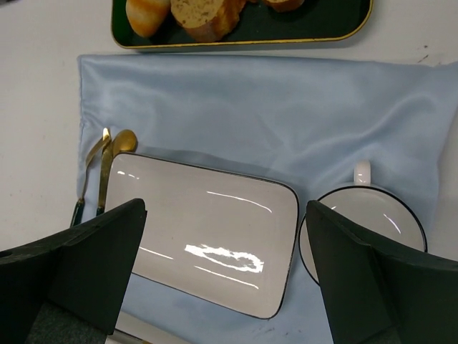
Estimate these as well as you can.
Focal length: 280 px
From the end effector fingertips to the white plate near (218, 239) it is 19.2 cm.
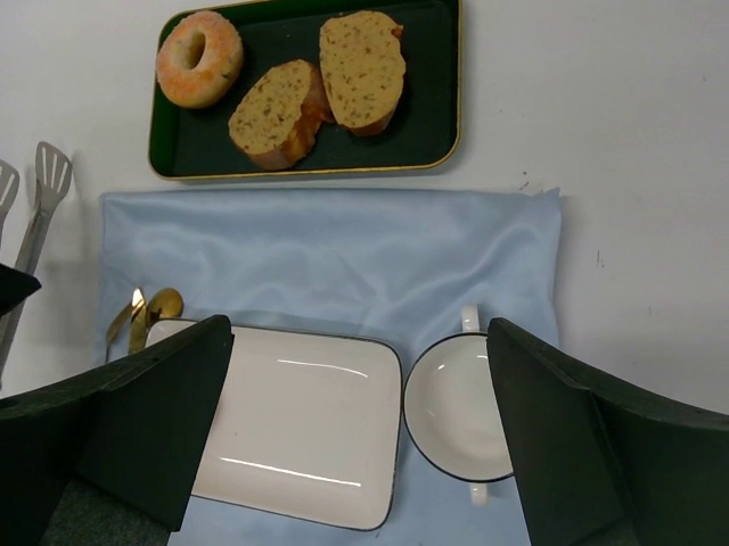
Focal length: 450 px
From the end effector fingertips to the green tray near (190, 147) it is 39.4 cm.
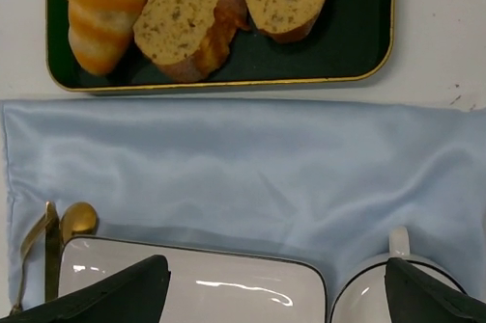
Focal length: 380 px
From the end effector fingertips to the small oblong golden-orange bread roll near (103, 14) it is 28.9 cm.
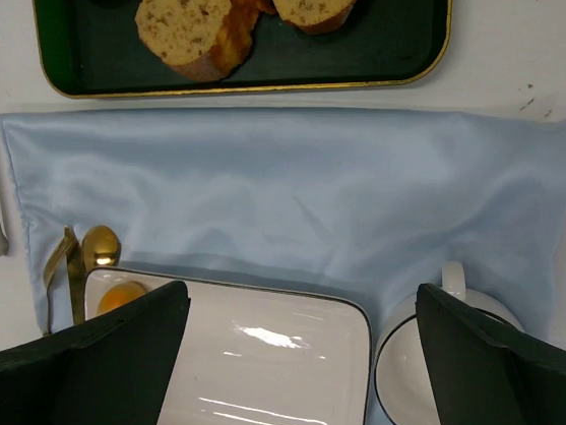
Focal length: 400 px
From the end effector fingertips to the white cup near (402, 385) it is 17.5 cm.
